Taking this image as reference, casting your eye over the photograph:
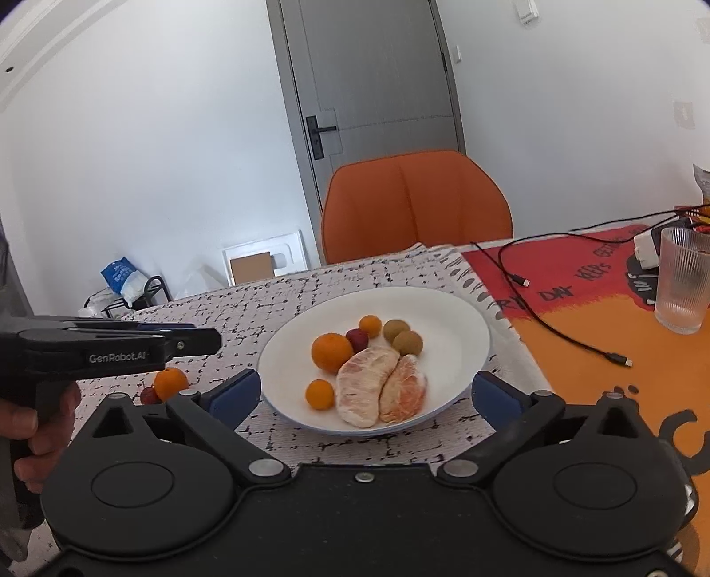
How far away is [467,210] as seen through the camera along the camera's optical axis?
80.3 centimetres

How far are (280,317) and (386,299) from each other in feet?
0.516

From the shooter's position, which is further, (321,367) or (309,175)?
(309,175)

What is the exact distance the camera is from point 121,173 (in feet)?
4.968

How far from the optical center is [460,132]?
1.586 meters

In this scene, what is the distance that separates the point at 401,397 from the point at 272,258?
1.665m

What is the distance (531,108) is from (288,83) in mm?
1179

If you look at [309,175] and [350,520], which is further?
[309,175]

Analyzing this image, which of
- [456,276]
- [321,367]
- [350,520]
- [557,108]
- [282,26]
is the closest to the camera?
[350,520]

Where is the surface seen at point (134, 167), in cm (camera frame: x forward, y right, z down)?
(151.7, -136.8, -74.1)

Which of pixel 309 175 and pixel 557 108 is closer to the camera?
pixel 557 108

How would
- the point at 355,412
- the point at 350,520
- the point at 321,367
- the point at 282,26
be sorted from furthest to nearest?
the point at 282,26 > the point at 321,367 > the point at 355,412 > the point at 350,520

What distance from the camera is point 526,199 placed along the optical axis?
1.151m

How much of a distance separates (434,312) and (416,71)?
1630mm

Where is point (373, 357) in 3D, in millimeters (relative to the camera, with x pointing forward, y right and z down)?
(286, 7, 56)

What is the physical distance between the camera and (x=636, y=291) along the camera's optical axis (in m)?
0.329

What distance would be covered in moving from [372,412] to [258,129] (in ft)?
5.555

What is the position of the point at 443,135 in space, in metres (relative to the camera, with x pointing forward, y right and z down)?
(1.595, 0.419, -0.841)

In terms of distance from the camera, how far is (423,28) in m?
1.334

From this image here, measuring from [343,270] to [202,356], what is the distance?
0.872 ft

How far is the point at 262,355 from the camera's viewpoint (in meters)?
0.293

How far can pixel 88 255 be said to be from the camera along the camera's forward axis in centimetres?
168.2

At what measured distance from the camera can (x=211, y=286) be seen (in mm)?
1677
